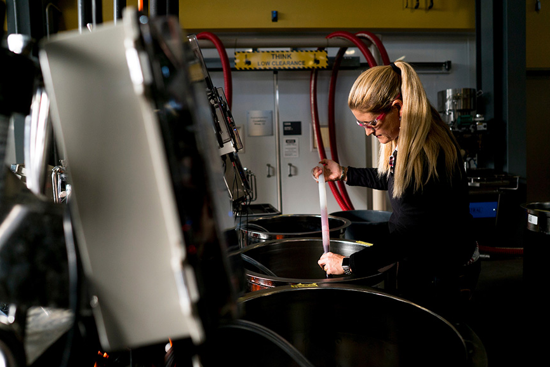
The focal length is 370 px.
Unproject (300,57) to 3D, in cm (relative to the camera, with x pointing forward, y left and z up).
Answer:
(347, -24, 119)

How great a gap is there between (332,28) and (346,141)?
48.8 inches

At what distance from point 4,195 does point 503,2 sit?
459 cm

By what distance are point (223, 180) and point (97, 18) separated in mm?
308

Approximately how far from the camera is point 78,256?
12.8 inches

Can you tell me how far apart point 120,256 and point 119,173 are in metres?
0.07

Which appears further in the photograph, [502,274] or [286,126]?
[286,126]

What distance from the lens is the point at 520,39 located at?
3621 mm

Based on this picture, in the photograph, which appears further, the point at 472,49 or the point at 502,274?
the point at 472,49

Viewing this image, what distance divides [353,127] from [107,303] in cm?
404

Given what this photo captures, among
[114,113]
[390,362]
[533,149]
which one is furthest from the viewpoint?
[533,149]

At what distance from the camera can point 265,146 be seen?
408cm

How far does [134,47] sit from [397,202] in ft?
3.81

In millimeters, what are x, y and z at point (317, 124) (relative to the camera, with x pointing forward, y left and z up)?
(3906, -457, 633)

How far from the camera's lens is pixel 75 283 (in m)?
0.30

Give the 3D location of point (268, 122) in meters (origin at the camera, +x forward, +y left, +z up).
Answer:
(4.06, 0.07, 0.68)

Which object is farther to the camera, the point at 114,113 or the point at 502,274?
the point at 502,274

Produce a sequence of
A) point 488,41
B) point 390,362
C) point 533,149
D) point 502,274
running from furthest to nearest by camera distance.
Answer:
point 533,149, point 488,41, point 502,274, point 390,362

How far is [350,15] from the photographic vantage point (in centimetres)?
395

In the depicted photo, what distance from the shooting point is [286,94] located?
159 inches

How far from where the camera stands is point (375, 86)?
1255 millimetres

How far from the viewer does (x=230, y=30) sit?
392cm

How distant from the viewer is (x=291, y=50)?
3516 millimetres
